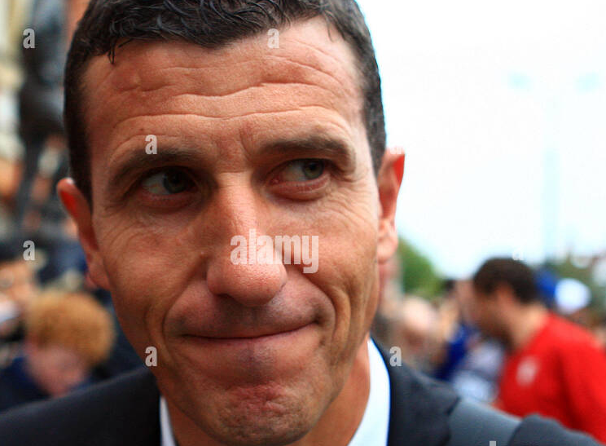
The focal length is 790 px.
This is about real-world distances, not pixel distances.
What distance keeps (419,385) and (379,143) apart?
0.49 m

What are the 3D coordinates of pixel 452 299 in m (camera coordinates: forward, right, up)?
(9.31, 1.76, -0.91)

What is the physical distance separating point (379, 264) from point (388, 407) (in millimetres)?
283

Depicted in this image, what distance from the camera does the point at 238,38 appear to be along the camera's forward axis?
4.18 ft

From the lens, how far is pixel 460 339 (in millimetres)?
6969

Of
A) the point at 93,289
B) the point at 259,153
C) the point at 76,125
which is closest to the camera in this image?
the point at 259,153

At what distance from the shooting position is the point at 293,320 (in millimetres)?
1248

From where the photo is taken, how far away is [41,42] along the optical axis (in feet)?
22.7

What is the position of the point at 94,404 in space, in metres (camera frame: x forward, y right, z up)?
(1.71, -0.46, -0.40)

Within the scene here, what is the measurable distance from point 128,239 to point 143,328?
152 millimetres

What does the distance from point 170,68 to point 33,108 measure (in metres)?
6.03

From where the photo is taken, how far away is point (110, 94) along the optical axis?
1.36 meters

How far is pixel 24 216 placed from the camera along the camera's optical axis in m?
7.00

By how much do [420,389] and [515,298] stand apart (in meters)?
3.06

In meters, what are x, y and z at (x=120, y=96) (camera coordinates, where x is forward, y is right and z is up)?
(1.33, -0.31, 0.21)

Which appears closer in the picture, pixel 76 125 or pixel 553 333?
pixel 76 125

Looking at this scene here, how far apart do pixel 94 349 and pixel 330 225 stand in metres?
2.21

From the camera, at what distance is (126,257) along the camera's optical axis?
1.33 m

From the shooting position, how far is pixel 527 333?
4.39m

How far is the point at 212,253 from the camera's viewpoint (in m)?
1.23

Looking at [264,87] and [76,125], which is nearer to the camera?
[264,87]

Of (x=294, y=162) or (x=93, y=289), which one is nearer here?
(x=294, y=162)

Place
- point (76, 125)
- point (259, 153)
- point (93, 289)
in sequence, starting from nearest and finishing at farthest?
point (259, 153) < point (76, 125) < point (93, 289)
